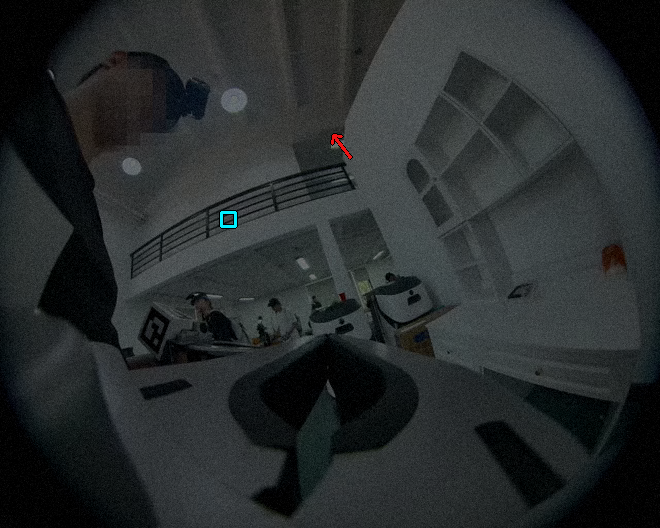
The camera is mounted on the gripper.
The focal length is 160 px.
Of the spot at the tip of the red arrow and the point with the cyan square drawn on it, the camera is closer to the point with the cyan square drawn on it.
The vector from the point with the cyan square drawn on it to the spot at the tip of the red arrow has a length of 312 cm.
